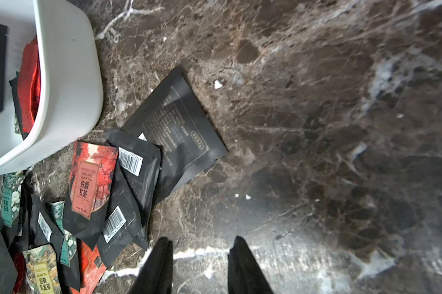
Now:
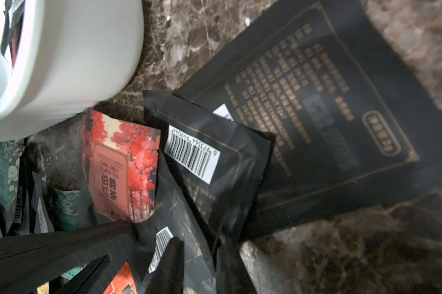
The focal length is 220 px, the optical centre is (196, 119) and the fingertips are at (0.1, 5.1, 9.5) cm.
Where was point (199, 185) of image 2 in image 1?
[133, 177]
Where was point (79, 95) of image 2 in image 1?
[66, 135]
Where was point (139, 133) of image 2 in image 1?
[107, 151]
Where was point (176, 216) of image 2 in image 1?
[123, 197]
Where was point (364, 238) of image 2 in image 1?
[200, 188]
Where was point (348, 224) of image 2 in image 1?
[195, 184]
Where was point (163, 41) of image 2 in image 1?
[114, 100]
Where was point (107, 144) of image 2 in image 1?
[88, 160]
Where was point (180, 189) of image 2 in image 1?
[126, 181]
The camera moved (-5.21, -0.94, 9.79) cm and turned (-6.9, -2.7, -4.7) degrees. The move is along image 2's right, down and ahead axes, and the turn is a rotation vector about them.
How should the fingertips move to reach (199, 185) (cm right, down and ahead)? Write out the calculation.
Match in image 1: (133, 177)
Lens distortion: small
Corrected for the turn = (133, 177) rotated by (6.9, 2.7, 4.7) degrees = (142, 144)
Disparity in x = 142 - 199 = -57 px
Pixels from centre = 142 - 196 = -54 px
Depth = (focal length × move right - pixels from centre × move ahead) / disparity = (220 × (-5.21) - (-54) × 9.79) / (-57) = (-1146.2 - (-528.66)) / (-57) = -617.54 / (-57) = 10.8 cm
Right of the camera ≈ 0.1 cm
Down from the camera ≈ 3.1 cm
From the fingertips = (right, down, depth) - fingertips = (0.1, 3.1, 10.8) - (0.1, 5.1, 9.5) = (0.0, -2.0, 1.3) cm
If I closed now, would that point be between the fingertips? no
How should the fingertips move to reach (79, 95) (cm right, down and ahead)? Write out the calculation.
Match in image 1: (66, 135)
Lens distortion: small
Corrected for the turn = (66, 135) rotated by (6.9, 2.7, 4.7) degrees = (80, 98)
Disparity in y = 98 - 95 = 3 px, too small to triangulate
Depth by eye ≈ 12.1 cm
Right of the camera = (x - centre x) × depth / focal length = (79 - 196) × 12.1 / 220 = -6.4 cm
Down from the camera = (y - centre y) × depth / focal length = (95 - 119) × 12.1 / 220 = -1.3 cm
From the fingertips = (right, down, depth) - fingertips = (-6.4, -1.3, 12.1) - (0.1, 5.1, 9.5) = (-6.5, -6.4, 2.6) cm
If I closed now, would that point be between the fingertips? no
